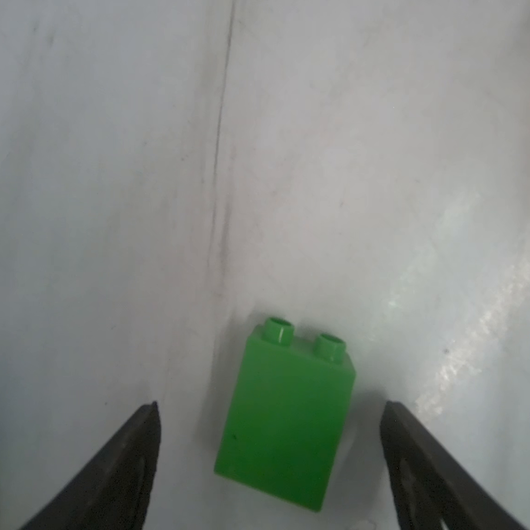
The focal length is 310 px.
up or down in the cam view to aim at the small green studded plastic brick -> up
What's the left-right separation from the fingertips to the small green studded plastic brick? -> 5 mm right
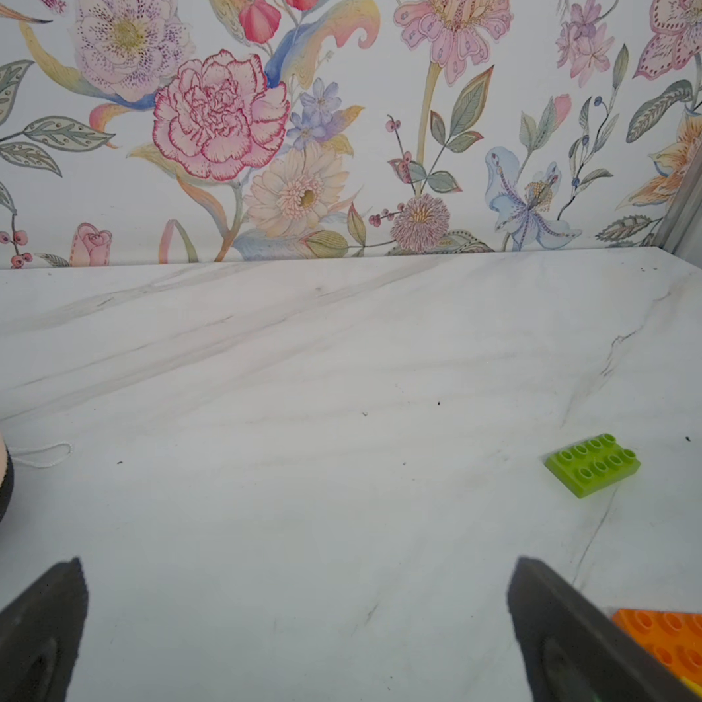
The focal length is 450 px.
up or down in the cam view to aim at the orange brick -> down
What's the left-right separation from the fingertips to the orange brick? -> 205 mm right
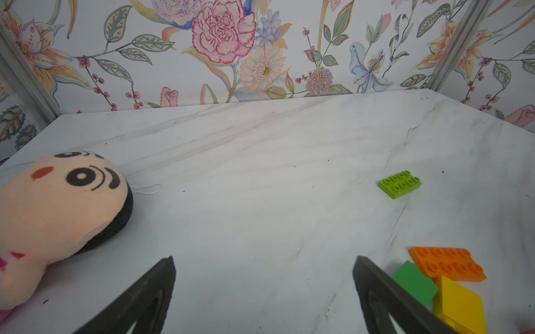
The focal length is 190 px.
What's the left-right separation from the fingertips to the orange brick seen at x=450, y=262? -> 208 mm right
